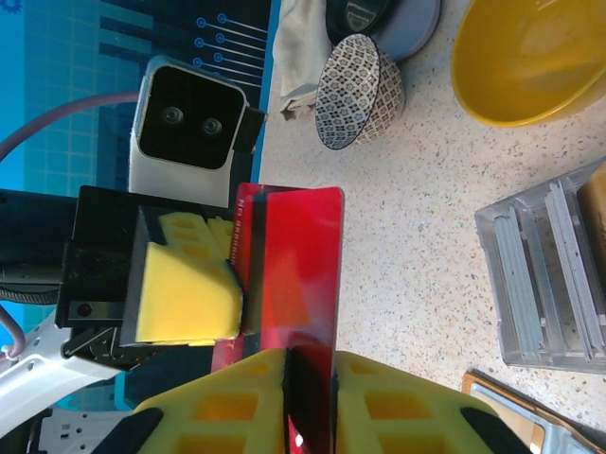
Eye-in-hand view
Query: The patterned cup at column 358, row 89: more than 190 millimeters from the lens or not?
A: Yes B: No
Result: A: Yes
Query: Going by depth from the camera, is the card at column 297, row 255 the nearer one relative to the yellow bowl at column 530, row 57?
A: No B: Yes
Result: B: Yes
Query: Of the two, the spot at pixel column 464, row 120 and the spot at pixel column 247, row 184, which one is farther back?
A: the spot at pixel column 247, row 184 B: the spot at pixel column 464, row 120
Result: B: the spot at pixel column 464, row 120
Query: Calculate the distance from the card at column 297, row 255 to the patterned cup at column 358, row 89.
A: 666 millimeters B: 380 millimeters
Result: B: 380 millimeters
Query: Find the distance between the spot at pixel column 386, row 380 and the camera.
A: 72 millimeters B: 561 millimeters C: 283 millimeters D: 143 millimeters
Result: A: 72 millimeters
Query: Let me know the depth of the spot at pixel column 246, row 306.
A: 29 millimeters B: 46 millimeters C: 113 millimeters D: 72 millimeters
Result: C: 113 millimeters
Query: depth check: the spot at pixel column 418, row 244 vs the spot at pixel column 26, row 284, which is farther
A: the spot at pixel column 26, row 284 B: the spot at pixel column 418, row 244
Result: B: the spot at pixel column 418, row 244
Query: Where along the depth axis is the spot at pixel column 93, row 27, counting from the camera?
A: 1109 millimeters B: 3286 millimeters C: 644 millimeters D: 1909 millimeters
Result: C: 644 millimeters
